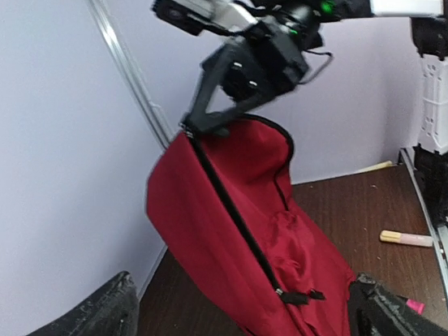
Q1. Is the bag at (225, 212) still farther away than 6 cm along the line the tool tip is pointing?
A1. yes

Q2. Is my end effector aligned on the bag at (225, 212) inside 2 cm?
A2. no

